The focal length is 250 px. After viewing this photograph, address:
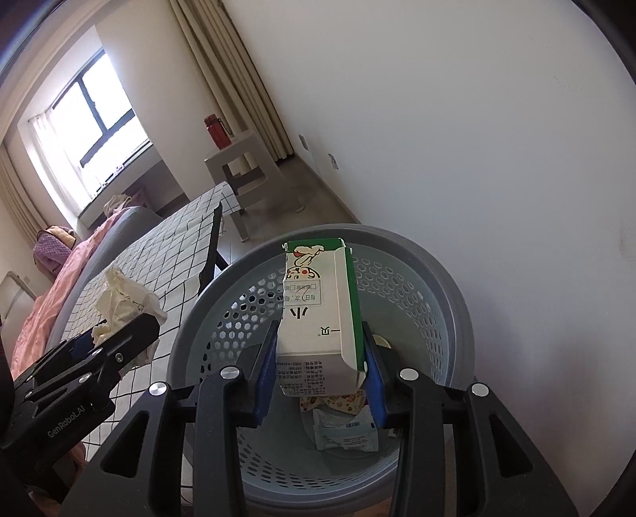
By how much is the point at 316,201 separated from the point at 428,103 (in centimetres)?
101.5

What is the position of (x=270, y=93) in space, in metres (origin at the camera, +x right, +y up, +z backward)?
(-0.334, 1.201, -1.362)

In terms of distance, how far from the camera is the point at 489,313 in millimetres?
306

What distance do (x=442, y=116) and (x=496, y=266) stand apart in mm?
197

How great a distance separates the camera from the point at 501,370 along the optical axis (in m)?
0.301

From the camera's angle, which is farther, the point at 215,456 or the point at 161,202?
the point at 161,202

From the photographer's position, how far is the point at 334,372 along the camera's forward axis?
0.099 m

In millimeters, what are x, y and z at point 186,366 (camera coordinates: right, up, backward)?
(-130, -98, -200)

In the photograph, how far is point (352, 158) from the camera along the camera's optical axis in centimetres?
61.6

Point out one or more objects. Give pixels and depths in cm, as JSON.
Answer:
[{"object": "basket", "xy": [437, 286], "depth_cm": 16.4}]

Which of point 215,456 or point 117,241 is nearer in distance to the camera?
point 215,456

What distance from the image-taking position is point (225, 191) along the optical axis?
0.600 m

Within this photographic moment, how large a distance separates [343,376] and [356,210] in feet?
2.676

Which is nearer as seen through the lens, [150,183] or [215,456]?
[215,456]

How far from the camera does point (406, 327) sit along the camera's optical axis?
0.256m

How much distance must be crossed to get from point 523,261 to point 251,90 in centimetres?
192.4

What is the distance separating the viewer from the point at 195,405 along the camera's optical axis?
6.3cm

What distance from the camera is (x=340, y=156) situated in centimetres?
71.5
